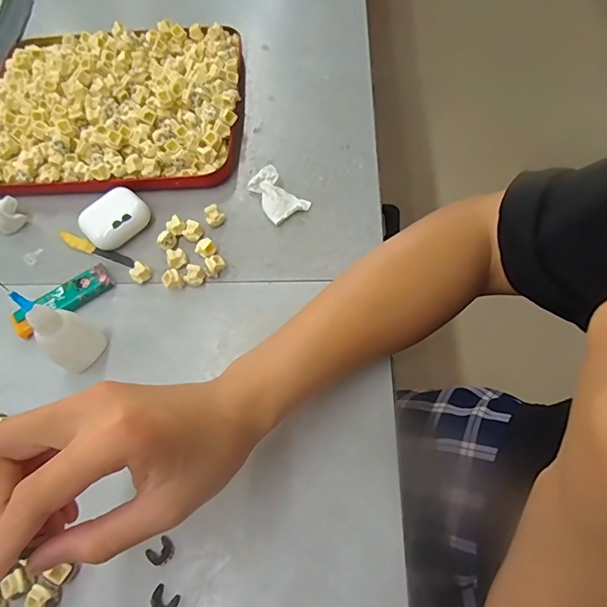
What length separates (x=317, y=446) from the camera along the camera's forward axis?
0.914ft

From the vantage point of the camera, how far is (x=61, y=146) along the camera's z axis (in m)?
0.369

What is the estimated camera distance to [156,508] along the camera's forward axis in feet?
0.598

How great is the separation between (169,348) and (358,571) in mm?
196

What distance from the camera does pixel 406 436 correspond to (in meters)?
0.458

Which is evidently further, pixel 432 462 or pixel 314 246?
pixel 432 462

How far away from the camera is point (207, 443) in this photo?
199 mm

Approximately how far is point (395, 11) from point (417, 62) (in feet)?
0.842

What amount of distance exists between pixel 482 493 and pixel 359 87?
41.4cm

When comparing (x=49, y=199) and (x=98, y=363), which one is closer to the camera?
(x=98, y=363)

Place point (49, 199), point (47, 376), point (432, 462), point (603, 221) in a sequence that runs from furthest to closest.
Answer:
point (432, 462) > point (49, 199) > point (47, 376) > point (603, 221)

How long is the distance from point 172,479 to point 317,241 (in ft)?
0.735

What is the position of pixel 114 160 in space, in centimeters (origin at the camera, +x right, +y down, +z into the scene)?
(-16.0, -12.1, 36.7)

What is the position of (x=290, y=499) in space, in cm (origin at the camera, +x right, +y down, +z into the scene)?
(-0.8, 12.4, 26.8)

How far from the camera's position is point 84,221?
0.354 m

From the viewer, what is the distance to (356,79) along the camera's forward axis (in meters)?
0.438

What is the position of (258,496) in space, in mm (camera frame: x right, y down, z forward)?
(-29, 123, 268)

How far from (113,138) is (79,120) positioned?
0.045 metres

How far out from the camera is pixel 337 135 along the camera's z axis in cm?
40.3

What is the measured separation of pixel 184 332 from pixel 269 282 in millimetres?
75

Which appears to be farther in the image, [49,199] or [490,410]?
[490,410]

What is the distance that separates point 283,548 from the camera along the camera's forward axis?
0.839ft

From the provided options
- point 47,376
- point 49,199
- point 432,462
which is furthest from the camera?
point 432,462
